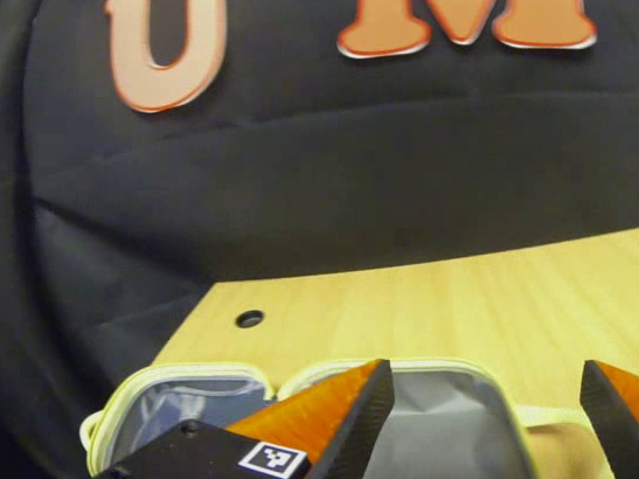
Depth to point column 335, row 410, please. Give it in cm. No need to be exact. 11cm
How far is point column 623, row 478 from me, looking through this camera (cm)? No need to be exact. 6cm
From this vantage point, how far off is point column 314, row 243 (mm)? 649mm
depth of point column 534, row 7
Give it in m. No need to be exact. 0.34m
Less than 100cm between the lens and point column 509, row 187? Yes
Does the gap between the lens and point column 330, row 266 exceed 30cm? Yes
